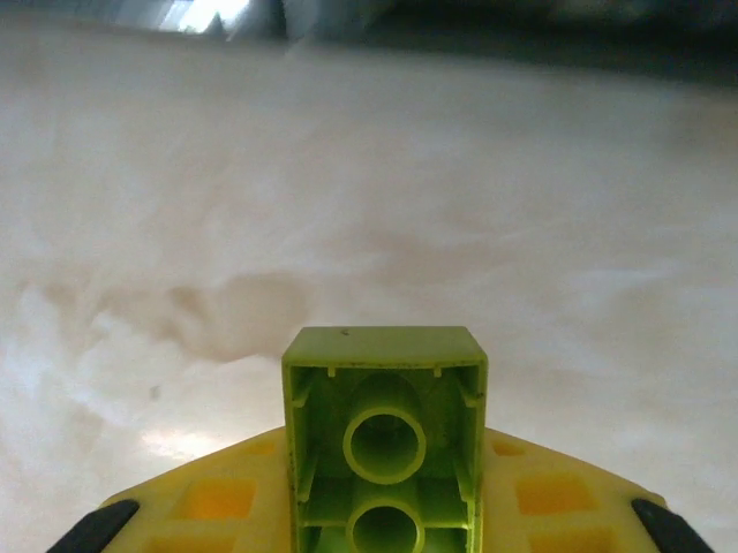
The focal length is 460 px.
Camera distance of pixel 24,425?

~132 millimetres.

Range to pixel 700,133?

~115 millimetres.

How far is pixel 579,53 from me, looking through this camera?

~114 millimetres.

